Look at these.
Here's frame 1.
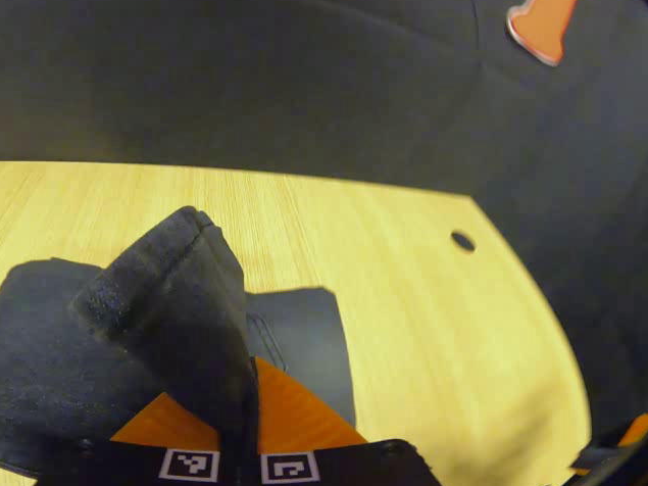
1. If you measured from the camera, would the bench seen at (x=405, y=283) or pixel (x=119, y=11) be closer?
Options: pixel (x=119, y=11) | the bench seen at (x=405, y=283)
pixel (x=119, y=11)
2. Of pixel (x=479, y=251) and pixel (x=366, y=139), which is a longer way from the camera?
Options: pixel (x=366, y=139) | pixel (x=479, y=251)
pixel (x=479, y=251)
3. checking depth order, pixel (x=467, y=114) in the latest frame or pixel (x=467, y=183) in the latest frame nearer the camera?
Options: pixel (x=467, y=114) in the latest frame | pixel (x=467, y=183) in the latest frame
pixel (x=467, y=114) in the latest frame
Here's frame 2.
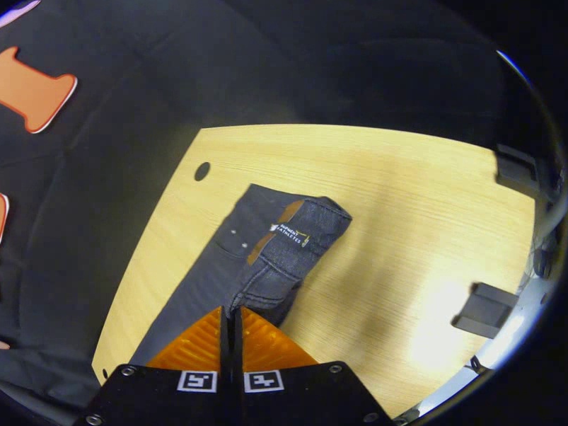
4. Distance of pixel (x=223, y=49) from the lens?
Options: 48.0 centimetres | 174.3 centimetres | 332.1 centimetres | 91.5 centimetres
48.0 centimetres
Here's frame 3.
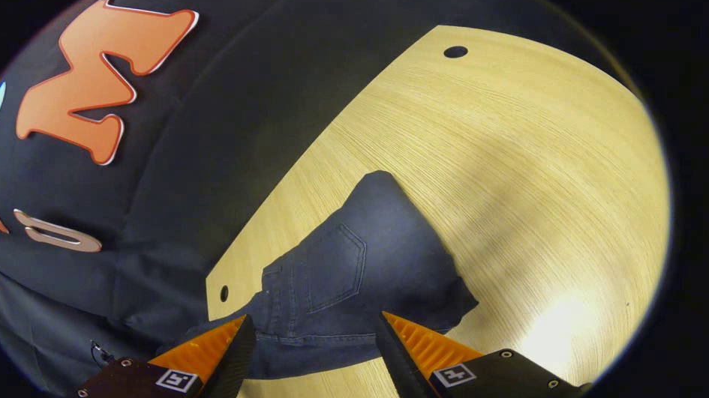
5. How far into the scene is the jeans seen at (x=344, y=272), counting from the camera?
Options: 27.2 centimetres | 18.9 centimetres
27.2 centimetres
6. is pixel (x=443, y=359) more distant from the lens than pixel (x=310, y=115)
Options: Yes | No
No
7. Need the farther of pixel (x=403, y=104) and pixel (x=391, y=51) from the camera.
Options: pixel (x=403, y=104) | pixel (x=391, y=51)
pixel (x=391, y=51)
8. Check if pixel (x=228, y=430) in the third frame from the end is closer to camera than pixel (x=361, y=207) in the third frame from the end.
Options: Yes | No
Yes
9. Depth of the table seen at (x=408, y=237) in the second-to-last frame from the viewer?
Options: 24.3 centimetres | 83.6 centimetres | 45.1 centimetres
24.3 centimetres
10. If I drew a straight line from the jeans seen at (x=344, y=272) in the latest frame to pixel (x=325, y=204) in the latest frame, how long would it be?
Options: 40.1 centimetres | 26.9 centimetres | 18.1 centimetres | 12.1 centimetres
18.1 centimetres
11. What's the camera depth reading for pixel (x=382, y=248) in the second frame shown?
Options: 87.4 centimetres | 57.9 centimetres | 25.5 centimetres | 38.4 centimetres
25.5 centimetres
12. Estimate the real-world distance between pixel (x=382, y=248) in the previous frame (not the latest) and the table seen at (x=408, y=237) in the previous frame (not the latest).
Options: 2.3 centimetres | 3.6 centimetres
3.6 centimetres
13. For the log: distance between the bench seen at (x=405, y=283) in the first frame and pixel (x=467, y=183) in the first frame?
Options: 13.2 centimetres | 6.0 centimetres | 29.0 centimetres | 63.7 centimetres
29.0 centimetres
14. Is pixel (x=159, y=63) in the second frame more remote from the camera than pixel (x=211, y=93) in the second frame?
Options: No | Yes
No
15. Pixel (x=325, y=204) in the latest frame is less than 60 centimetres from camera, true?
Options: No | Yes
Yes
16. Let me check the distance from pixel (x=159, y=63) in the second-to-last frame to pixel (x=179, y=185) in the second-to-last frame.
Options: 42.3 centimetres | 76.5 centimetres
42.3 centimetres
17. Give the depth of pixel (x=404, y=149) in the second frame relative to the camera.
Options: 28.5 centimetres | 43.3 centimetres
28.5 centimetres
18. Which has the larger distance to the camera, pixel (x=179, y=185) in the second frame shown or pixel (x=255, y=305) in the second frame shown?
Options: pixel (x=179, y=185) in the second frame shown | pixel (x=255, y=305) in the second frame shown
pixel (x=179, y=185) in the second frame shown
